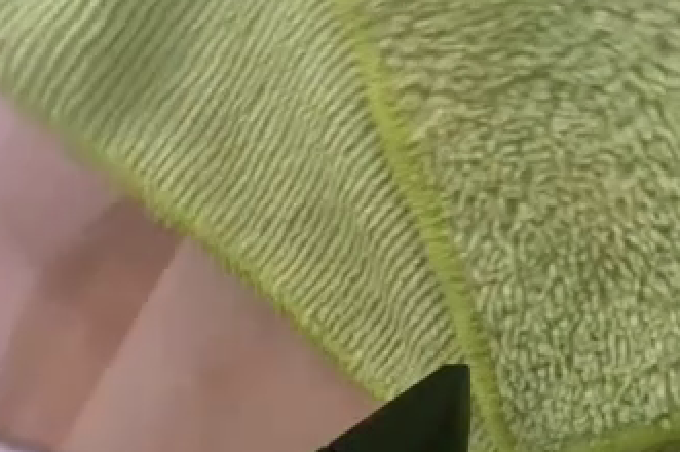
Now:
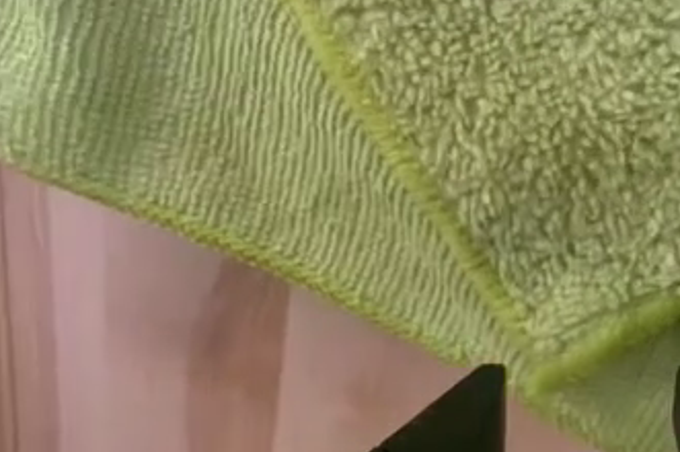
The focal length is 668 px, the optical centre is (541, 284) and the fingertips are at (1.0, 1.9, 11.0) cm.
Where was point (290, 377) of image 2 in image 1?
[143, 327]
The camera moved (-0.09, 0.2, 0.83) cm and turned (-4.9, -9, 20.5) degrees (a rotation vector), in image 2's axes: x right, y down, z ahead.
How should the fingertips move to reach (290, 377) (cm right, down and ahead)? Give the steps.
In image 1: (143, 327)
Lens distortion: small, but there's too little parallax to triangulate reliably
Depth ≈ 14.1 cm
Right of the camera = (x - centre x) × depth / focal length = (290 - 541) × 14.1 / 668 = -5.3 cm
Down from the camera = (y - centre y) × depth / focal length = (377 - 284) × 14.1 / 668 = 2.0 cm
From the fingertips = (right, down, depth) - fingertips = (-5.3, 2.0, 14.1) - (1.0, 1.9, 11.0) = (-6.3, 0.1, 3.1) cm
Between the fingers? no
